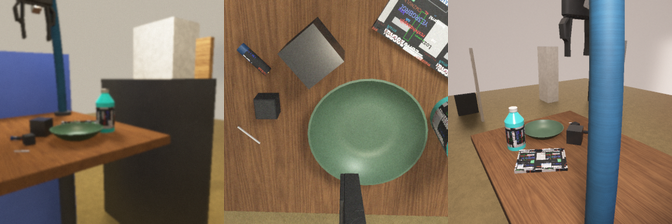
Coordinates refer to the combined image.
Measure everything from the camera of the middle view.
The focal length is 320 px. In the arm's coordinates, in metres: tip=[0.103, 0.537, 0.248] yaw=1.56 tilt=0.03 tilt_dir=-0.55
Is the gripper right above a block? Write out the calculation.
Block: pixel (313, 53)
Where the gripper would land: (316, 53)
Error right in the picture ≈ -0.004 m
Error up in the picture ≈ -0.001 m
Picture right, in the arm's axes = (cos(yaw), sin(yaw)) = (cos(1.56), sin(1.56)) = (0.011, 1.000)
Picture up, in the arm's axes = (-sin(yaw), cos(yaw)) = (-1.000, 0.011)
Move = error right × picture right + error up × picture up = -0.004 × (0.011, 1.000) + (-0.001) × (-1.000, 0.011) = (0.001, -0.004) m
Goal = tip + move = (0.103, 0.537) + (0.001, -0.004) = (0.104, 0.533) m
Length of the move = √(0.001² + (-0.004)²) = 0.004 m
Lined up (within 0.02 m)? 0.004 < 0.02, so yes
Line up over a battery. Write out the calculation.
Battery: pixel (254, 58)
Where the gripper would land: (316, 53)
Error right in the picture ≈ -0.090 m
Error up in the picture ≈ -0.021 m
Picture right, in the arm's axes = (cos(yaw), sin(yaw)) = (cos(1.56), sin(1.56)) = (0.011, 1.000)
Picture up, in the arm's axes = (-sin(yaw), cos(yaw)) = (-1.000, 0.011)
Move = error right × picture right + error up × picture up = -0.090 × (0.011, 1.000) + (-0.021) × (-1.000, 0.011) = (0.020, -0.090) m
Goal = tip + move = (0.103, 0.537) + (0.020, -0.090) = (0.123, 0.447) m
Length of the move = √(0.020² + (-0.090)²) = 0.092 m
Lined up before moving (within 0.02 m)? 0.092 ≥ 0.02, so no
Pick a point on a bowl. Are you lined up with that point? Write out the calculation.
Bowl: pixel (368, 131)
Where the gripper would land: (316, 53)
Error right in the picture ≈ 0.074 m
Error up in the picture ≈ -0.131 m
Picture right, in the arm's axes = (cos(yaw), sin(yaw)) = (cos(1.56), sin(1.56)) = (0.011, 1.000)
Picture up, in the arm's axes = (-sin(yaw), cos(yaw)) = (-1.000, 0.011)
Move = error right × picture right + error up × picture up = 0.074 × (0.011, 1.000) + (-0.131) × (-1.000, 0.011) = (0.132, 0.073) m
Goal = tip + move = (0.103, 0.537) + (0.132, 0.073) = (0.235, 0.610) m
Length of the move = √(0.132² + 0.073²) = 0.151 m
Lined up (within 0.02 m)? 0.151 ≥ 0.02, so no
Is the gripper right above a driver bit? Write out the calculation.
Driver bit: pixel (248, 134)
Where the gripper would land: (316, 53)
Error right in the picture ≈ -0.112 m
Error up in the picture ≈ -0.145 m
Picture right, in the arm's axes = (cos(yaw), sin(yaw)) = (cos(1.56), sin(1.56)) = (0.011, 1.000)
Picture up, in the arm's axes = (-sin(yaw), cos(yaw)) = (-1.000, 0.011)
Move = error right × picture right + error up × picture up = -0.112 × (0.011, 1.000) + (-0.145) × (-1.000, 0.011) = (0.144, -0.114) m
Goal = tip + move = (0.103, 0.537) + (0.144, -0.114) = (0.247, 0.423) m
Length of the move = √(0.144² + (-0.114)²) = 0.184 m
Lined up (within 0.02 m)? 0.184 ≥ 0.02, so no
